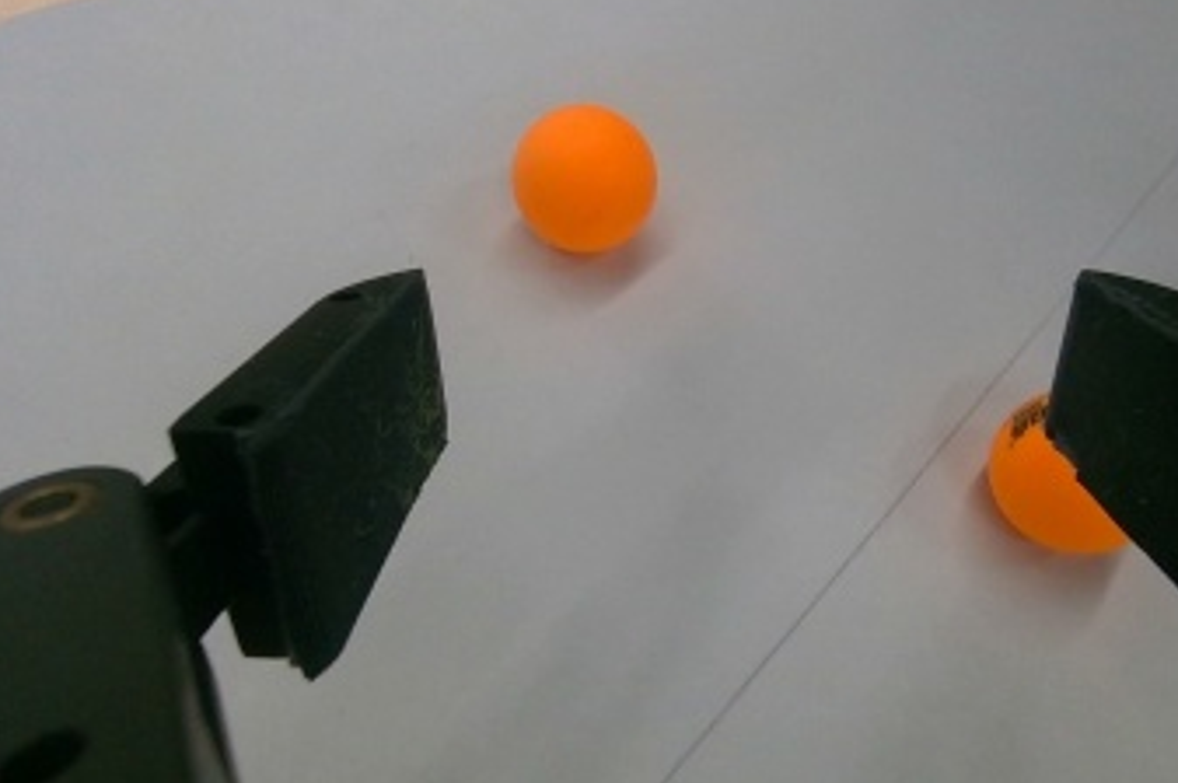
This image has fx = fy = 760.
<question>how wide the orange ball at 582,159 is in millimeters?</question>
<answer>The width of the orange ball at 582,159 is 38 mm.</answer>
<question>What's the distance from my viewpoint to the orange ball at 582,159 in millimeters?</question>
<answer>Measured from the camera, the orange ball at 582,159 is 196 mm away.</answer>
